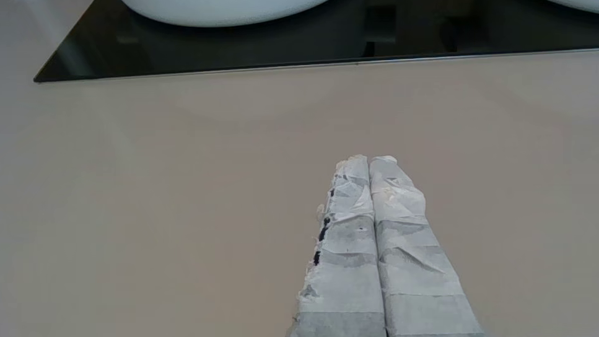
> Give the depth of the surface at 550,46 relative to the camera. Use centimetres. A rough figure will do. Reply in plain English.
Close to 38 centimeters.
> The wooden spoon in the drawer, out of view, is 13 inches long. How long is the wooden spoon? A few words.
13 inches long
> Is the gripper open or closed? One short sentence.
The gripper is closed.
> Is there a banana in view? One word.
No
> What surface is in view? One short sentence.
It is a plain beige countertop.
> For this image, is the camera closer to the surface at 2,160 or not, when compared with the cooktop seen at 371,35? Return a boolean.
true
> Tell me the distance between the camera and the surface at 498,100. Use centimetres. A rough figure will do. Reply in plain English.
34 centimeters.
